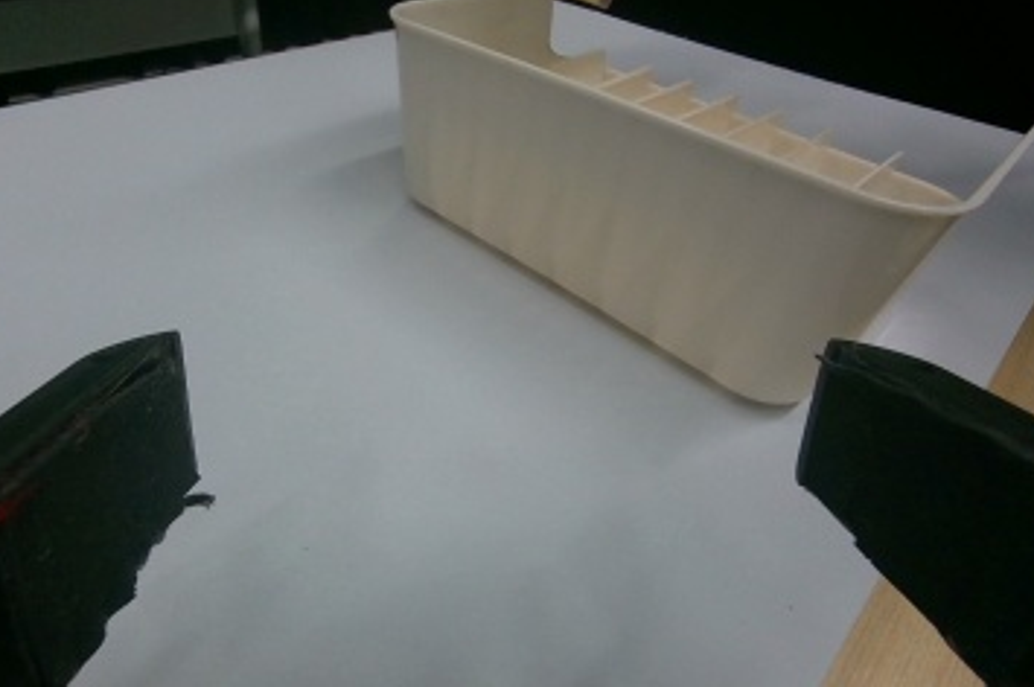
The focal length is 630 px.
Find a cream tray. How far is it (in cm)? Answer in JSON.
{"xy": [744, 240], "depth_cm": 20.2}
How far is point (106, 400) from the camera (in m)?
0.072
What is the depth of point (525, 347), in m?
0.255
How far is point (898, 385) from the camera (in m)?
0.074
